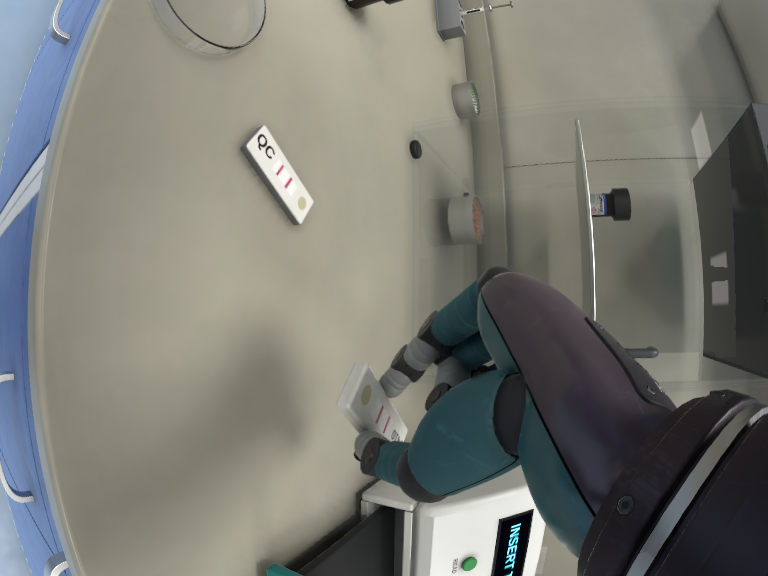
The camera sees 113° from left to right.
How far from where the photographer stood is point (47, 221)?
0.118 meters

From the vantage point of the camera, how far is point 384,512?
32.4 centimetres

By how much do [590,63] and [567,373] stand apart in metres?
0.860

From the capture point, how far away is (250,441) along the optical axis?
22.2cm

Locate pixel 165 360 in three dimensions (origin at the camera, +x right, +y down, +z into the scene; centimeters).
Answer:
(-11.0, 3.7, 17.3)

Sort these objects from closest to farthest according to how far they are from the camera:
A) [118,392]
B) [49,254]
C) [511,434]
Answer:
[511,434] → [49,254] → [118,392]

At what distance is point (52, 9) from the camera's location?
22.32 inches

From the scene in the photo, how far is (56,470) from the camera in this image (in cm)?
11.2

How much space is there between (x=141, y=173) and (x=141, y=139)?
0.018 m

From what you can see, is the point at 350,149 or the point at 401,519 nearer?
the point at 350,149

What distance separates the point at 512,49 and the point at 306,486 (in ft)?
2.981

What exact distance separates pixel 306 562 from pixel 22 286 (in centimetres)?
33.5

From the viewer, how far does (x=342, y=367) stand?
0.318 m

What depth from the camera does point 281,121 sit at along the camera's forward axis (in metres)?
0.252

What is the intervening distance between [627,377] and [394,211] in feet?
1.161

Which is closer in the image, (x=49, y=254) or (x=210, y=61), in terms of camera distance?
(x=49, y=254)

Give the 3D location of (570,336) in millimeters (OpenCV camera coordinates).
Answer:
(48, 12, 92)

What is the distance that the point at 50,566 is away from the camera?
0.526 feet

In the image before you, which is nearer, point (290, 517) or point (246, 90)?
point (246, 90)

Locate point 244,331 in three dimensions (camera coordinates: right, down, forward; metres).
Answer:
(-0.084, 0.026, 0.224)

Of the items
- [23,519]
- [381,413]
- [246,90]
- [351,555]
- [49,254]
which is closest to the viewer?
[49,254]

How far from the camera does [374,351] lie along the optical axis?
36.8 cm

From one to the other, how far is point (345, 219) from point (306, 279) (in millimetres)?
74
